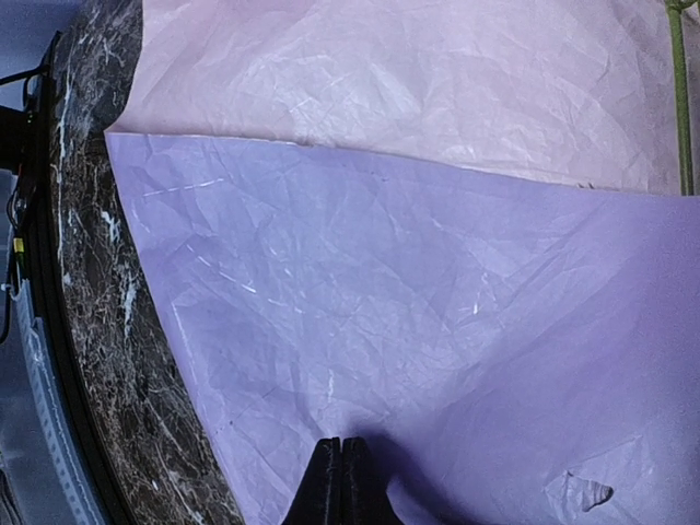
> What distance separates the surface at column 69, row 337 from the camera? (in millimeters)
I'd say 197 mm.
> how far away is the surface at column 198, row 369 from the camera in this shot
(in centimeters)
It's roughly 12.6 cm from the lens.
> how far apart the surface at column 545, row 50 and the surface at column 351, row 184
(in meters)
Estimated: 0.064 m.
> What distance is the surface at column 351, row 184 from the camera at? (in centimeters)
The surface at column 351, row 184 sits about 10.1 cm away.
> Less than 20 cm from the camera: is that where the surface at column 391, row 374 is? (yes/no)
yes
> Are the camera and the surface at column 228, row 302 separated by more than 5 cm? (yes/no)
yes
